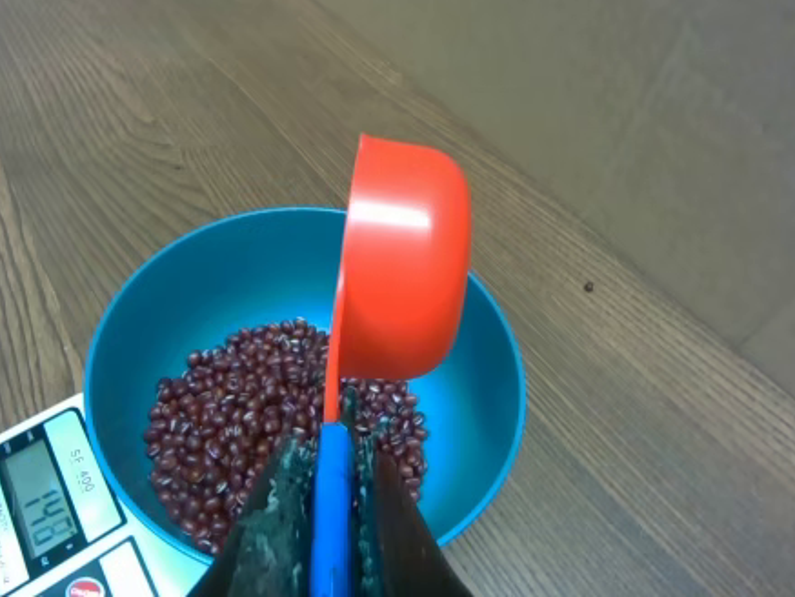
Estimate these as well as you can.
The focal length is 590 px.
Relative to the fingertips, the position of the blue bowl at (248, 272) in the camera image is higher.
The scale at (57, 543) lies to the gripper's left.
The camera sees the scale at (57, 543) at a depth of 25.4 centimeters.
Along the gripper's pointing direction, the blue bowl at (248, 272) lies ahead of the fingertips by 19.7 centimeters.
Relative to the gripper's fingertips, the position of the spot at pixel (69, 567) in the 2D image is lower.
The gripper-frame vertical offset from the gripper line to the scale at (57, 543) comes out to 14.3 centimeters down.
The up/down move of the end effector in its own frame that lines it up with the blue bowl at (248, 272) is 5.5 centimeters down.
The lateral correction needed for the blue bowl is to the left.
